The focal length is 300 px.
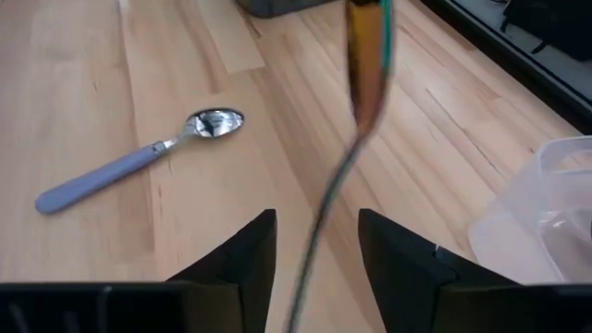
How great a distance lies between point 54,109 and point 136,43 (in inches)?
4.39

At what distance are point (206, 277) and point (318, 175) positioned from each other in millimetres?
186

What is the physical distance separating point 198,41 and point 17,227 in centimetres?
23.9

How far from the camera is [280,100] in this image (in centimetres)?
28.7

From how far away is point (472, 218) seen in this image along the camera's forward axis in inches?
8.90

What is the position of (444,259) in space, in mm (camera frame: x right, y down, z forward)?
(35, 21, 69)

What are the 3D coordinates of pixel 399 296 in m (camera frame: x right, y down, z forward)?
(0.028, 0.033, 0.078)

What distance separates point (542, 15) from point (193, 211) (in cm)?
240.8

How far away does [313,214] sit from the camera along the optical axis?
22.1 centimetres

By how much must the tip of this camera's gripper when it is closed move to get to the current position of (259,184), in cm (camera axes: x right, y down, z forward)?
(-3.7, -0.6, 12.4)

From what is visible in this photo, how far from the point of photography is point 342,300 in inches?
7.41

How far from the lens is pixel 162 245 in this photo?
0.660ft

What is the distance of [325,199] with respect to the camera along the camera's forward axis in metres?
0.229

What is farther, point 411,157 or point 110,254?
point 411,157

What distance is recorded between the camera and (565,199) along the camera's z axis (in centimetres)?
23.8

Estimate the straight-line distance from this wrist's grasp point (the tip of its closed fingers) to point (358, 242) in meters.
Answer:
0.112

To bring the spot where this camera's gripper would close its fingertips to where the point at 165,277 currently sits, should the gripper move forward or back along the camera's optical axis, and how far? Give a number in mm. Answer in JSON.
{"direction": "forward", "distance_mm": 80}

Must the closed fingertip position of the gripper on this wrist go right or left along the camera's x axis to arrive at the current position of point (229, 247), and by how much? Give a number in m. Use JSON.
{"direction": "left", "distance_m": 0.026}

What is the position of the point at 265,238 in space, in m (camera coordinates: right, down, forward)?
(-0.007, 0.018, 0.080)

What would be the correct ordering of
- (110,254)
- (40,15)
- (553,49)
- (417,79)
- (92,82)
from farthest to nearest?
(553,49)
(40,15)
(417,79)
(92,82)
(110,254)

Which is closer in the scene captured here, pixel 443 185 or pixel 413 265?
pixel 413 265

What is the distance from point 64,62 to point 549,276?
18.05 inches

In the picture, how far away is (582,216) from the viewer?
0.231 m

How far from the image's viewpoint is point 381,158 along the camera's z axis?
254 mm

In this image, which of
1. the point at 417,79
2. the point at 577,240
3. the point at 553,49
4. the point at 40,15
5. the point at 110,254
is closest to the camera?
the point at 110,254

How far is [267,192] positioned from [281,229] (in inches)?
1.26

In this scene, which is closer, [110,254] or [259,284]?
[259,284]
